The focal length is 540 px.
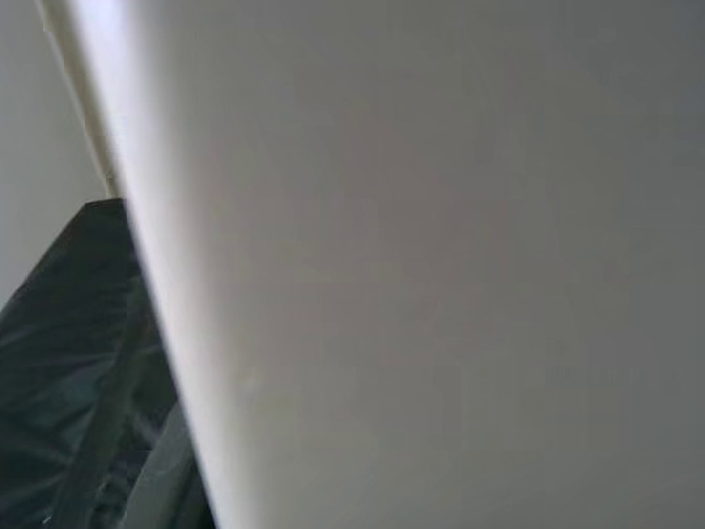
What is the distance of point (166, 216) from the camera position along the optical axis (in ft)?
0.13

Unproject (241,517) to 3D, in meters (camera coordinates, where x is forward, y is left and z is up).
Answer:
(0.066, 0.014, -0.031)

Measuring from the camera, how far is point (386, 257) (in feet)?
0.13

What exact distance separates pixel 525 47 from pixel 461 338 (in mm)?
22

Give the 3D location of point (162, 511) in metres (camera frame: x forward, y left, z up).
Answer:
(0.067, 0.023, -0.030)

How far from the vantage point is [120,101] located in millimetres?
38

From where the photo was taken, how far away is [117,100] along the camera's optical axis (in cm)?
3.8

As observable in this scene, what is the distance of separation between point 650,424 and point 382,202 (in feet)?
0.09

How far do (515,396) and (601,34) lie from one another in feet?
0.09

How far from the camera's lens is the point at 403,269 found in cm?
4.1

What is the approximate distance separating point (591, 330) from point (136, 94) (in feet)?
0.12

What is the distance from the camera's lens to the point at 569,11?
0.03m

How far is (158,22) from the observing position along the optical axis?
1.36 inches

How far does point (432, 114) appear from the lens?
37 millimetres

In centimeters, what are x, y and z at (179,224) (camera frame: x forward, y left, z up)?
(4.0, 1.3, 0.3)

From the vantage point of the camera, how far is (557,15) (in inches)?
1.27

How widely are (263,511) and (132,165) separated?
1.73 inches

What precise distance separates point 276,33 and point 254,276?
1.7cm
